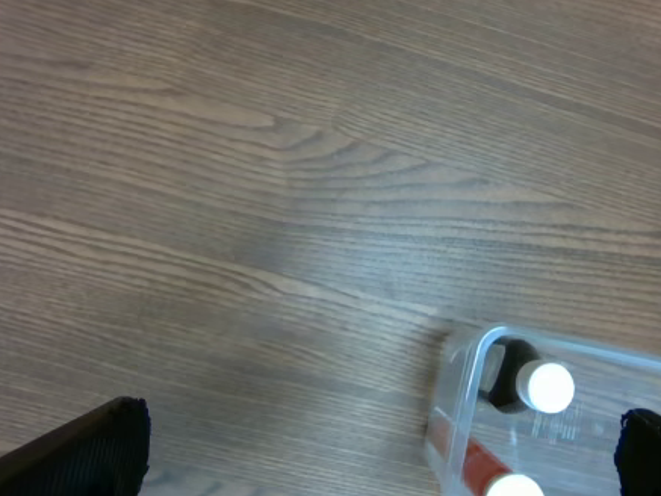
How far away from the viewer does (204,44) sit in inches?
15.97

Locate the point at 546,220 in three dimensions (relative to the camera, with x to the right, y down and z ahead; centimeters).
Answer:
(18.9, -2.5, 41.2)

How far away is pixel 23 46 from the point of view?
1.300 feet

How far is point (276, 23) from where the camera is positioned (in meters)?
0.411

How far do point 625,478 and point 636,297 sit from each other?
0.390 metres

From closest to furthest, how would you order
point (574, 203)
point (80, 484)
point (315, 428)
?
point (80, 484)
point (315, 428)
point (574, 203)

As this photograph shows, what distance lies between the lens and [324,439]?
0.384 m

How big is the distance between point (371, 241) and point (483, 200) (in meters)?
0.103

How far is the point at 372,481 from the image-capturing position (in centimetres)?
38.3

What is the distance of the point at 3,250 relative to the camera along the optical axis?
382 mm

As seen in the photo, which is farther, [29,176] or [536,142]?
[536,142]

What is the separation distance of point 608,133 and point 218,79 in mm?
344

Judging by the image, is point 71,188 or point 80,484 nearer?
point 80,484

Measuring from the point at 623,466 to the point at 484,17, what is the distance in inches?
16.76

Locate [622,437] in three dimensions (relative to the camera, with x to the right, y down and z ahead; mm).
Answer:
(57, 37, 90)

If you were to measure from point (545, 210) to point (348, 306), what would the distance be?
7.50 inches

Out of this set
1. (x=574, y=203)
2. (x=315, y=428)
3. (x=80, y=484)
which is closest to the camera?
(x=80, y=484)

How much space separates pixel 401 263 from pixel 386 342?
0.065 metres

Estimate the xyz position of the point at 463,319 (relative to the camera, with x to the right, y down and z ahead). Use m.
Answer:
(0.111, 0.060, 0.399)

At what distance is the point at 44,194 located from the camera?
0.387m

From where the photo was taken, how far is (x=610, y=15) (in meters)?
0.434

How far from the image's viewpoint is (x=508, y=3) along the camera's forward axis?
0.427 metres
